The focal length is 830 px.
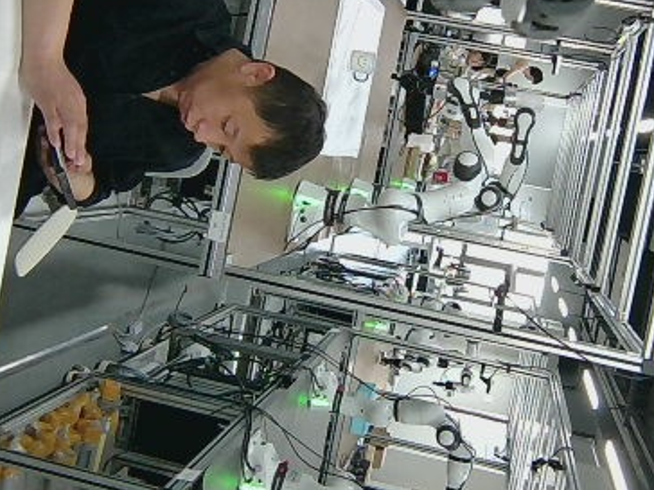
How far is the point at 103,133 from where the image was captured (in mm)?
1276

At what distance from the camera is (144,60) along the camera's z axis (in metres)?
1.243

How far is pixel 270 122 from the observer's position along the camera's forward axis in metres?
1.218

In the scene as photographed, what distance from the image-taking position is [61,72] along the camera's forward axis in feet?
3.478

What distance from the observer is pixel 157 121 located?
4.257 ft

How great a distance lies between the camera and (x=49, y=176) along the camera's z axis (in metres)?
1.166

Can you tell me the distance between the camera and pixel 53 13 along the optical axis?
104.2 centimetres

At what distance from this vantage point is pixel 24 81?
1.068 m

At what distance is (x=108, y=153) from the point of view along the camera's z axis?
1294 mm
